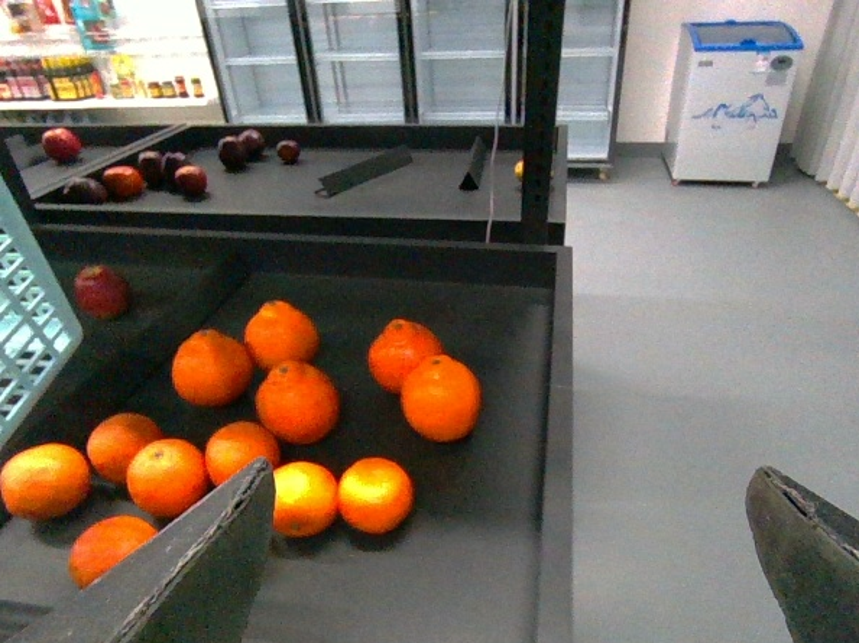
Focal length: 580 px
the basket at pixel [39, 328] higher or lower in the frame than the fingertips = Higher.
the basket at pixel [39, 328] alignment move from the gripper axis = 31.5 cm left, 12.1 cm down.
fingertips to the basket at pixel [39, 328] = 44.3 cm.
